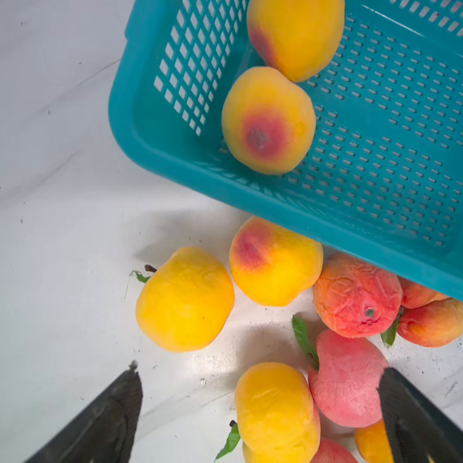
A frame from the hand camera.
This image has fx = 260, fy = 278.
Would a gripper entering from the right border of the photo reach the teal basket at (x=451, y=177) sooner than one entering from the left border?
Yes.
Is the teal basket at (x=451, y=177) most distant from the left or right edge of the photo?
Left.
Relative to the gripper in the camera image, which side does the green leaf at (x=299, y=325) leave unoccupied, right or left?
Left.
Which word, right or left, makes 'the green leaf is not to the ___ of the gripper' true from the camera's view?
Left.
